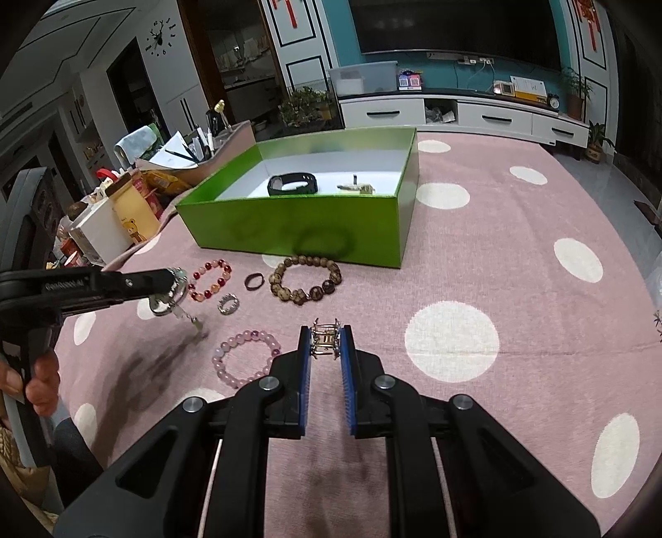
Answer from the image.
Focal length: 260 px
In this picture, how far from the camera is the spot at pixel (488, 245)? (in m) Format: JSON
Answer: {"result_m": 0.217}
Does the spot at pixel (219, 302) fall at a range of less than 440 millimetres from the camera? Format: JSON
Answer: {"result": true}
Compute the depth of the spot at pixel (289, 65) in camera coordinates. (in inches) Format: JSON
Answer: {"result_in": 64.0}
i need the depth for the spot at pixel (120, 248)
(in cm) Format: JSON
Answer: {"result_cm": 40.5}
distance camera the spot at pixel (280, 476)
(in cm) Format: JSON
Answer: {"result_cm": 11.8}
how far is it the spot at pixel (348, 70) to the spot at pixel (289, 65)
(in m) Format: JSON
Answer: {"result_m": 0.659}
